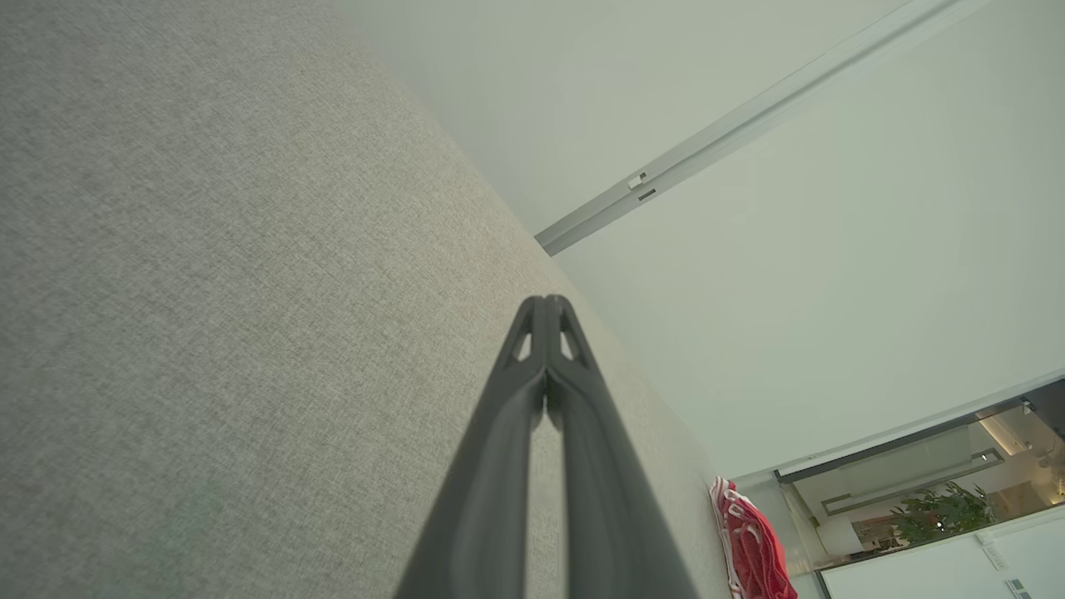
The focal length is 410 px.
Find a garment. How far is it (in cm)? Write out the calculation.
Location: (753, 540)
Edges: (724, 547), (775, 533)
Apparent size = sqrt((775 - 724)^2 + (547 - 533)^2) = 53 px
Real size ≈ 6.7 cm
Depth = focal length * real size / apparent size = 410 * 6.7 / 53 = 51.8 cm
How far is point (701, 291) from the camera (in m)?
0.901
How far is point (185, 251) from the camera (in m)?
0.163
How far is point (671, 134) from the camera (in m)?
0.714
